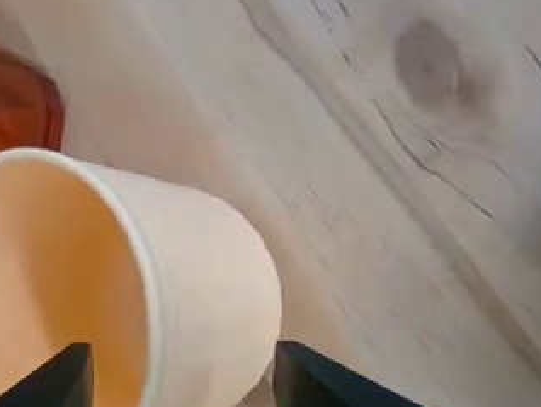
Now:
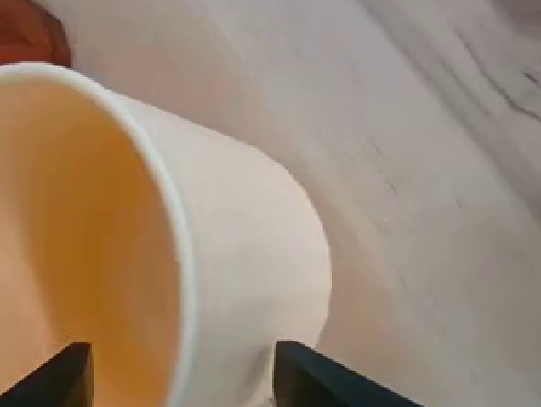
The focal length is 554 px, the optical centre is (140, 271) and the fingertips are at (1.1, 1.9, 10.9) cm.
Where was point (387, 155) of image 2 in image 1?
[324, 203]
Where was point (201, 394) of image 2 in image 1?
[171, 400]
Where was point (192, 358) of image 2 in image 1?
[160, 372]
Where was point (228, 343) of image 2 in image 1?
[191, 358]
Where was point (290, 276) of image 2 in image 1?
[244, 301]
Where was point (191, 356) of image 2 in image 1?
[159, 371]
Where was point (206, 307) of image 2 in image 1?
[170, 330]
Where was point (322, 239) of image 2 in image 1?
[272, 270]
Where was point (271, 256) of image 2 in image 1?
[225, 286]
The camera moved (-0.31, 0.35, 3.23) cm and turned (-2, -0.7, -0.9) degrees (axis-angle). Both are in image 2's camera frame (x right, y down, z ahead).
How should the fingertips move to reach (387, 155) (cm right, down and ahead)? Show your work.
In image 1: (324, 203)
Lens distortion: small
With the camera's turn undone = (324, 203) rotated by (2, 0.7, 0.9) degrees = (334, 186)
Parallax in x = 334 - 387 = -53 px
Pixels from centre = 334 - 140 = 194 px
Depth = (focal length * move right - pixels from centre * move ahead) / parallax = (554 * (-0.31) - 194 * 3.23) / (-53) = (-171.74 - 626.62) / (-53) = -798.36 / (-53) = 15.1 cm
Right of the camera = (x - centre x) * depth / focal length = (387 - 140) * 15.1 / 554 = 6.7 cm
Down from the camera = (y - centre y) * depth / focal length = (155 - 271) * 15.1 / 554 = -3.2 cm
From the fingertips = (right, down, depth) - fingertips = (6.7, -3.2, 15.1) - (1.1, 1.9, 10.9) = (5.6, -5.1, 4.2) cm
Between the fingers? no
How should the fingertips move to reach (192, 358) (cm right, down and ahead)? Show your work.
In image 1: (160, 372)
Lens distortion: small
With the camera's turn undone = (160, 372) rotated by (2, 0.7, 0.9) degrees = (165, 353)
Parallax in x = 165 - 192 = -27 px
Pixels from centre = 165 - 140 = 25 px
Depth = (focal length * move right - pixels from centre * move ahead) / parallax = (554 * (-0.31) - 25 * 3.23) / (-27) = (-171.74 - 80.75) / (-27) = -252.49 / (-27) = 9.4 cm
Right of the camera = (x - centre x) * depth / focal length = (192 - 140) * 9.4 / 554 = 0.9 cm
Down from the camera = (y - centre y) * depth / focal length = (358 - 271) * 9.4 / 554 = 1.5 cm
From the fingertips = (right, down, depth) - fingertips = (0.9, 1.5, 9.4) - (1.1, 1.9, 10.9) = (-0.2, -0.4, -1.5) cm
Between the fingers? yes
